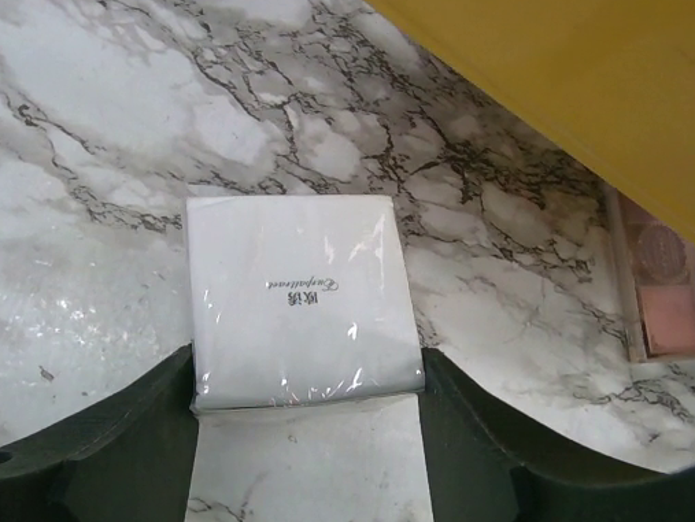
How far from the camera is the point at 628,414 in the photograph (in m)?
0.249

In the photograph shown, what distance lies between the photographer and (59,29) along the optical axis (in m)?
0.211

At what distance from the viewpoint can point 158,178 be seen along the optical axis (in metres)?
0.209

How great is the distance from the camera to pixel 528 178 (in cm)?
26.3

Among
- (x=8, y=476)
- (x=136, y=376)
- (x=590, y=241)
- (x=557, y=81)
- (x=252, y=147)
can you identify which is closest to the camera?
(x=8, y=476)

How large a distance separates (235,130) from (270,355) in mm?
125

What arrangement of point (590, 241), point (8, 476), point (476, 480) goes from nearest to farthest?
point (8, 476), point (476, 480), point (590, 241)

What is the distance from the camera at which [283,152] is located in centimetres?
22.7

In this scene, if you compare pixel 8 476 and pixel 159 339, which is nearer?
pixel 8 476

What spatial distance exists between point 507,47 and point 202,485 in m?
0.168

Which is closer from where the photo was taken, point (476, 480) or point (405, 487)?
point (476, 480)

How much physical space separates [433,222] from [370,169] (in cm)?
3.7

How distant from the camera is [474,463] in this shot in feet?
0.290

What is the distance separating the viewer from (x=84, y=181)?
200mm

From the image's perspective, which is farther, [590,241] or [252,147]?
[590,241]

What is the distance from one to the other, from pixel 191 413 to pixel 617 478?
9.6cm

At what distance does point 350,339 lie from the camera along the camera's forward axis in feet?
0.435

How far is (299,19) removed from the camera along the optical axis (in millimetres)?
245

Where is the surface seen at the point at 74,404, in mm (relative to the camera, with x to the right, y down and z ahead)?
(-95, 50, 181)

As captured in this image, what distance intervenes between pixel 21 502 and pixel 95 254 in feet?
0.495

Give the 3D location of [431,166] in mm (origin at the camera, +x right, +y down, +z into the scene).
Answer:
(38, -43, 248)

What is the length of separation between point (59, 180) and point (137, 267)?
4.3 cm

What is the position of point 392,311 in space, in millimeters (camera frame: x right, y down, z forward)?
(12, 13, 138)
